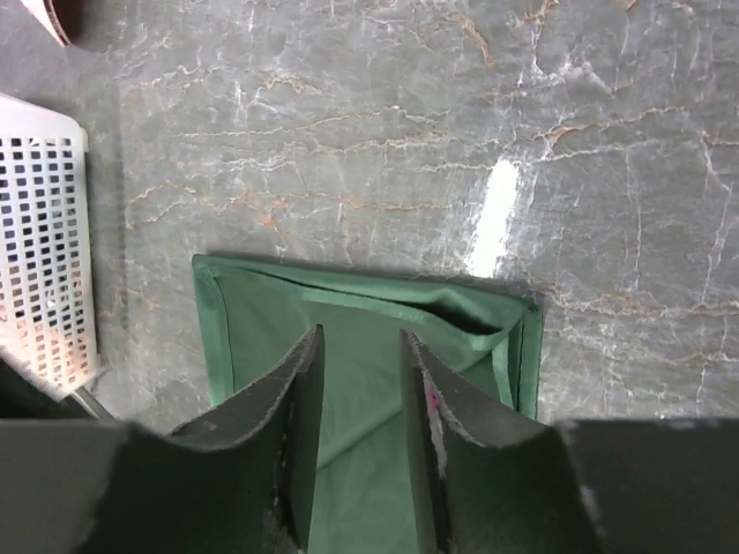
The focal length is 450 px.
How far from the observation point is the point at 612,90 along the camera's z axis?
0.165 metres

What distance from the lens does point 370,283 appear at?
0.785 feet

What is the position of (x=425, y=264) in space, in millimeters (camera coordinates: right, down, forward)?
(29, -7, 227)

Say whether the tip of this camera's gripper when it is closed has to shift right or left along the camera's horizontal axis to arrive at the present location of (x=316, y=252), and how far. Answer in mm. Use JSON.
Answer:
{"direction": "left", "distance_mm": 28}

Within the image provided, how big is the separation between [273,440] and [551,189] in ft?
0.521

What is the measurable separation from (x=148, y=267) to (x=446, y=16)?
0.318m

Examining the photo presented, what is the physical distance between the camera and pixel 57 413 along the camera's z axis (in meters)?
0.266

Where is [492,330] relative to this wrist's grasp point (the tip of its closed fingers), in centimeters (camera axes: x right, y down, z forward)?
(5.5, 0.2, 4.4)

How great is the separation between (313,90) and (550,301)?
165mm

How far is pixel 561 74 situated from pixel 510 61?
0.022 meters

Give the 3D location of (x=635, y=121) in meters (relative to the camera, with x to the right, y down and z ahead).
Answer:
(0.097, -0.057, 0.162)

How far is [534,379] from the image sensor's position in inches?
8.02

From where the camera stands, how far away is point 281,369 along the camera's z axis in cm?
10.8

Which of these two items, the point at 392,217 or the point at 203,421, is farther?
the point at 392,217

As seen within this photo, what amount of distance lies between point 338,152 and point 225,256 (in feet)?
0.423

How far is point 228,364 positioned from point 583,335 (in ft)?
0.834

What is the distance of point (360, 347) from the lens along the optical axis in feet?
0.854

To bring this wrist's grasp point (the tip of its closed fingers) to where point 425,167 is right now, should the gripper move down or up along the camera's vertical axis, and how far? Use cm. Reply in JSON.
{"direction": "up", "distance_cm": 7.3}

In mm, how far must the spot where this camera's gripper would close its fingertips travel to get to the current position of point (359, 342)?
112

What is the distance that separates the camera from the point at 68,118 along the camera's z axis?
0.391 meters

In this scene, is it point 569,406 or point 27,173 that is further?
point 27,173

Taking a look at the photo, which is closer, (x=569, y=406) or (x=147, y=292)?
(x=569, y=406)

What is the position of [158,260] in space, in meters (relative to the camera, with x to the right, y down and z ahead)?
(-0.176, -0.015, 0.380)

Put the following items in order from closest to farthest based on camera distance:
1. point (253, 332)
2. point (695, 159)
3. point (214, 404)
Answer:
point (695, 159) → point (253, 332) → point (214, 404)

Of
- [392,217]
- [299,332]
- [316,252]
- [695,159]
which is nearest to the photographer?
[695,159]

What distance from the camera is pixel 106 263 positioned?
0.441 metres

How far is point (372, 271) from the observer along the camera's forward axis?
0.814ft
